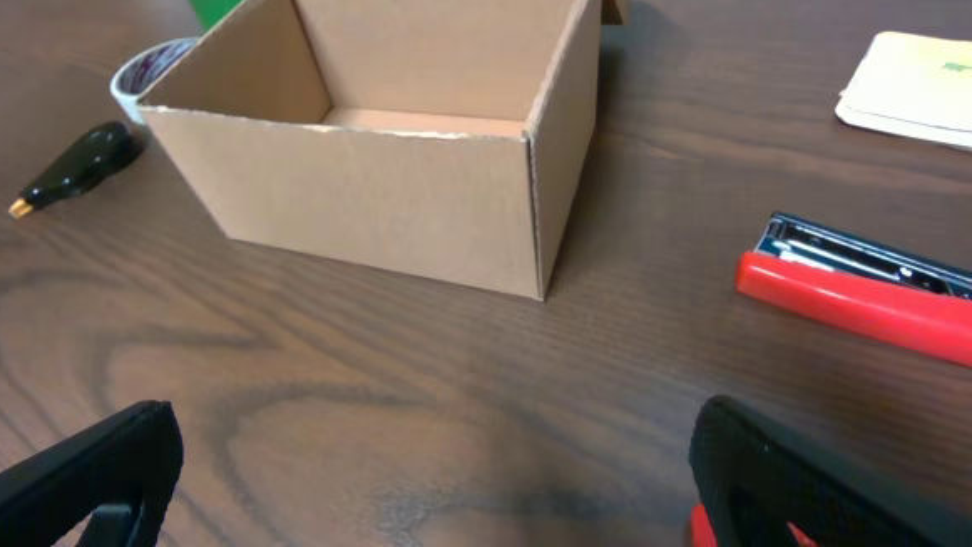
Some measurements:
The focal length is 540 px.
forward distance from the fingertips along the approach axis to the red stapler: 0.118 metres
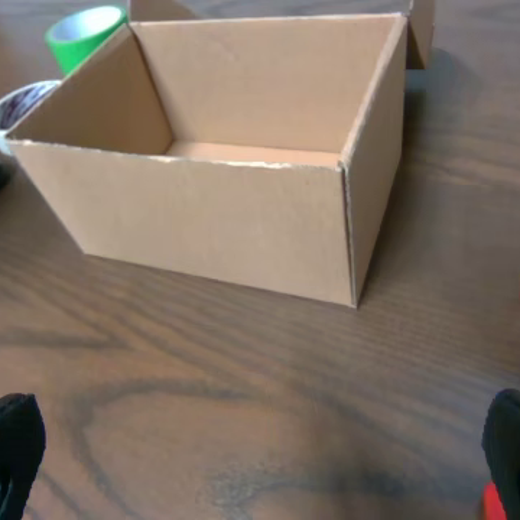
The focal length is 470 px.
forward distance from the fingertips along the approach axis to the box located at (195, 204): 0.147 metres
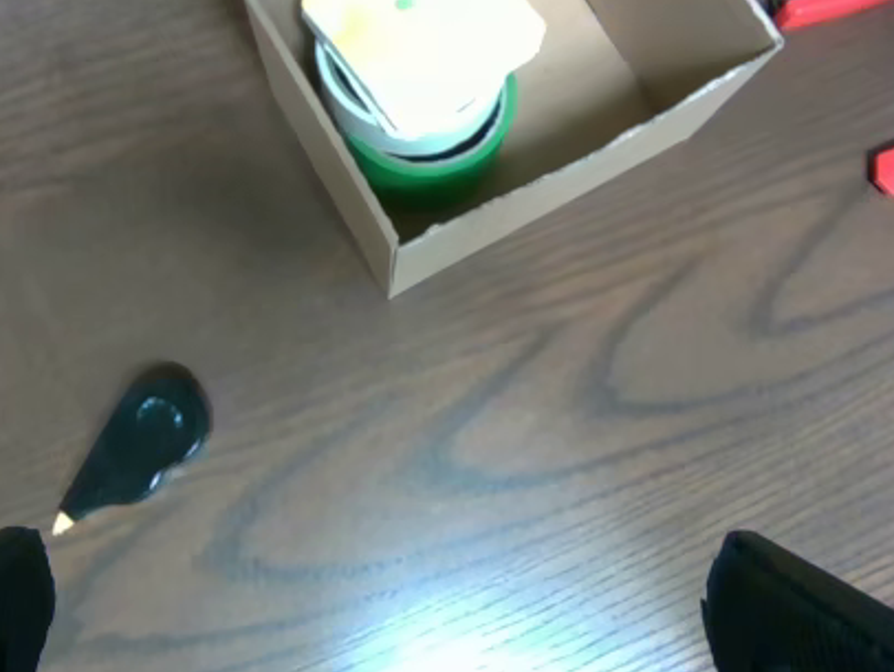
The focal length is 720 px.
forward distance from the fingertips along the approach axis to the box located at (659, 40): 0.324 metres
